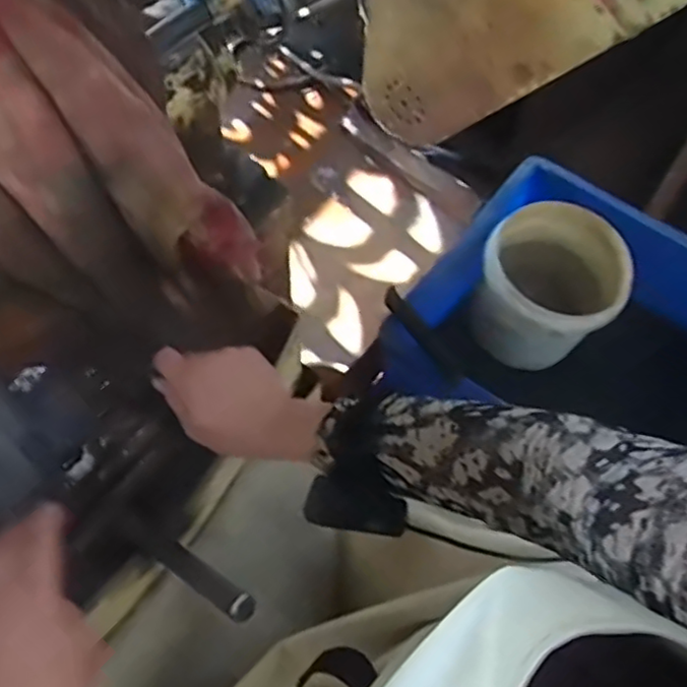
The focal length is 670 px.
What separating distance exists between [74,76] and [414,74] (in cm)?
112.1

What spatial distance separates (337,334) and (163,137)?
108.7cm

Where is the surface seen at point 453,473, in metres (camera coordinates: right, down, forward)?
(0.072, 0.085, 0.441)

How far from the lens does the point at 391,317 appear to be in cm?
70.8

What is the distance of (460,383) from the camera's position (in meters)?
0.708

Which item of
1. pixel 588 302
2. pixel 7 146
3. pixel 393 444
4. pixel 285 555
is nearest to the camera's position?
pixel 393 444

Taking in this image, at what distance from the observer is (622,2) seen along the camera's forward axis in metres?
1.133

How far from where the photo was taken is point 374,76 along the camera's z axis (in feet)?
5.278

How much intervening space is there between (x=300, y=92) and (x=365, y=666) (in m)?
1.883

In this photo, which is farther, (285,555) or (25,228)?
(285,555)

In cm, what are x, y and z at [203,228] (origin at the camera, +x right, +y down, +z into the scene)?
(-13.4, -11.0, 64.2)

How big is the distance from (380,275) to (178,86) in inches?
40.45

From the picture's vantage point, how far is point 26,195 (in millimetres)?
549

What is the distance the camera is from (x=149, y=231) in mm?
637

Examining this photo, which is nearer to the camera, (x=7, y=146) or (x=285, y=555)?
(x=7, y=146)

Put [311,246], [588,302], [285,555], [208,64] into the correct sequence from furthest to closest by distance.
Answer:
[311,246]
[588,302]
[208,64]
[285,555]

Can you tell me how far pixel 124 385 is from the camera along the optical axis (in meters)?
0.721

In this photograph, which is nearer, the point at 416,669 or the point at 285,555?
the point at 416,669

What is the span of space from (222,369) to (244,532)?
20.6 centimetres

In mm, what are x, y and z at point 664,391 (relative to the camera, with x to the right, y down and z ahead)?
(432, 65, 906)

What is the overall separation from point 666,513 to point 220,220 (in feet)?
1.535

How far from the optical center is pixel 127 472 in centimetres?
57.5

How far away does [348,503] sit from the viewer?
1.584 ft
